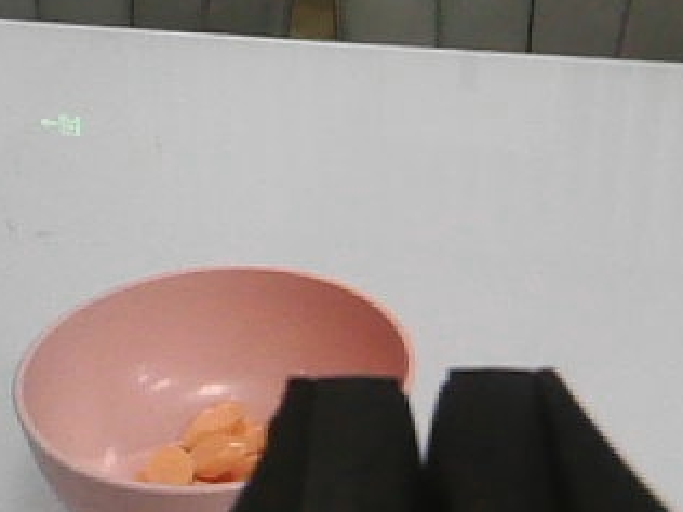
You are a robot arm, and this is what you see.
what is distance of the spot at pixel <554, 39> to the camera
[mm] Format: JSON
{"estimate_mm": 1323}
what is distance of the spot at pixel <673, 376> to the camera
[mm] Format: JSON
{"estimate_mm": 477}
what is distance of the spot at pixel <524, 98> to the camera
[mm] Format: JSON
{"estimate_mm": 804}
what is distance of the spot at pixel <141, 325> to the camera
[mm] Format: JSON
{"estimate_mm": 424}
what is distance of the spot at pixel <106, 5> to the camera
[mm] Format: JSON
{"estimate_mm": 1439}
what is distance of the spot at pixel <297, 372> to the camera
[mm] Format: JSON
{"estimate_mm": 438}
